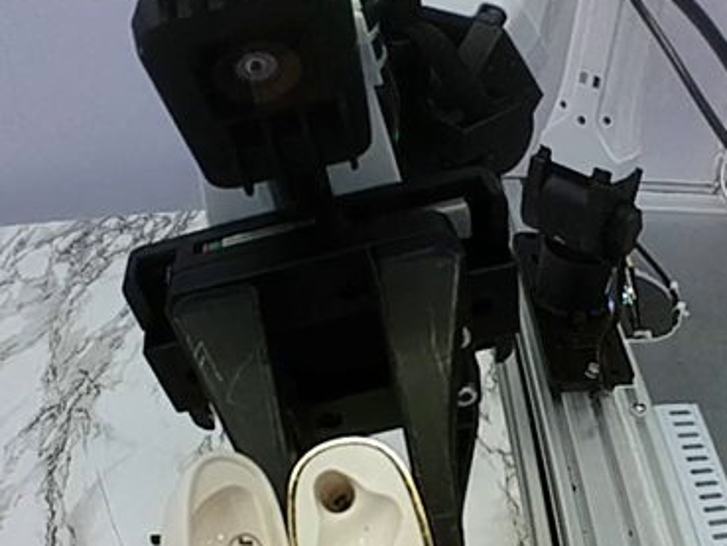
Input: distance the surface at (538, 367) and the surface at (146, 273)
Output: 38.9 centimeters.
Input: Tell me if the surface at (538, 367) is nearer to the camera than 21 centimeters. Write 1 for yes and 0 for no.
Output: 0
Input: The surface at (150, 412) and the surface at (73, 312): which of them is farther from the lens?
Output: The surface at (73, 312).
